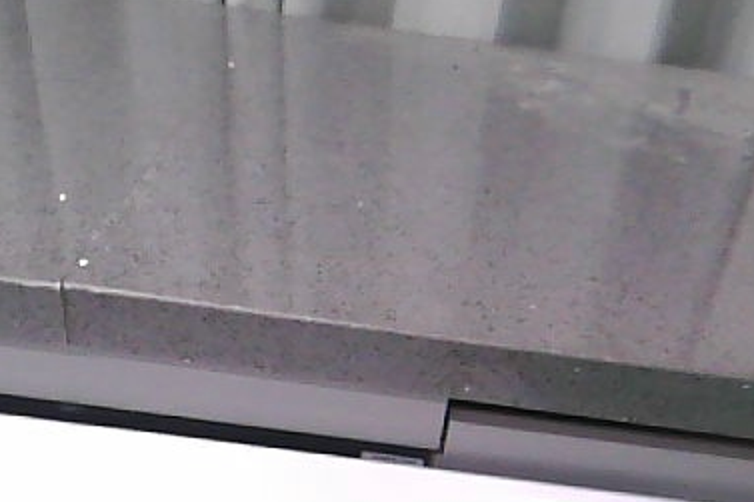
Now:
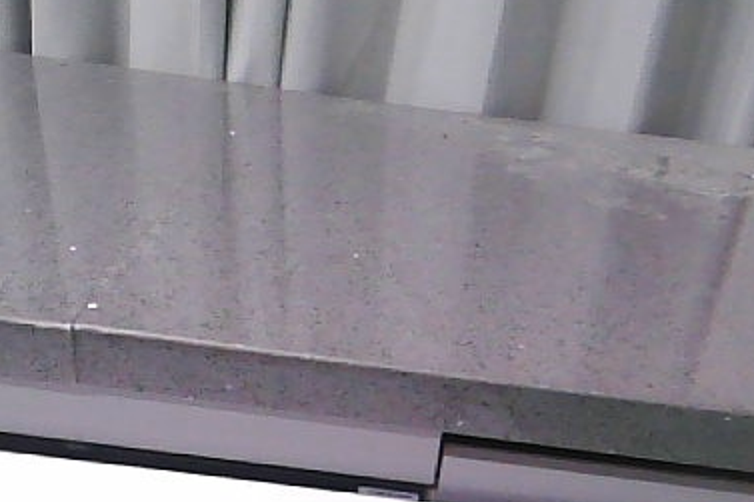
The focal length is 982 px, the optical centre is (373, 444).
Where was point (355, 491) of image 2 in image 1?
[358, 456]
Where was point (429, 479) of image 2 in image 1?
[433, 443]
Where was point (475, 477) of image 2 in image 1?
[483, 442]
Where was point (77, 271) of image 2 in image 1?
[67, 223]
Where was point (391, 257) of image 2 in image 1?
[397, 205]
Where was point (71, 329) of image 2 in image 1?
[60, 288]
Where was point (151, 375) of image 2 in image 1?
[145, 336]
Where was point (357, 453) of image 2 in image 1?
[360, 416]
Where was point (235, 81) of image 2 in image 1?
[234, 4]
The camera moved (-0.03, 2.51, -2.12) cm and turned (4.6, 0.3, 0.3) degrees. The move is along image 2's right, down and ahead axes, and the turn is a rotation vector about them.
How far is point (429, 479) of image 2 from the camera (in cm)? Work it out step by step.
In image 1: (433, 443)
Lens distortion: small
Without the rotation = (433, 443) rotated by (-4.6, -0.3, -0.3) degrees = (428, 522)
Disparity in y = 522 − 479 = 43 px
Pixels from centre = 522 − 444 = 78 px
Depth = (focal length × move down − pixels from centre × move ahead) ÷ disparity = (982 × 2.51 − 78 × (-2.12)) ÷ 43 = (2464.82 − (-165.36)) ÷ 43 = 2630.18 ÷ 43 = 61.2 cm
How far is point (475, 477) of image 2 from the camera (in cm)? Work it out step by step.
In image 1: (483, 442)
Lens distortion: small
Without the rotation = (483, 442) rotated by (-4.6, -0.3, -0.3) degrees = (478, 520)
Disparity in y = 520 − 477 = 43 px
Pixels from centre = 520 − 444 = 76 px
Depth = (focal length × move down − pixels from centre × move ahead) ÷ disparity = (982 × 2.51 − 76 × (-2.12)) ÷ 43 = (2464.82 − (-161.12)) ÷ 43 = 2625.94 ÷ 43 = 61.1 cm
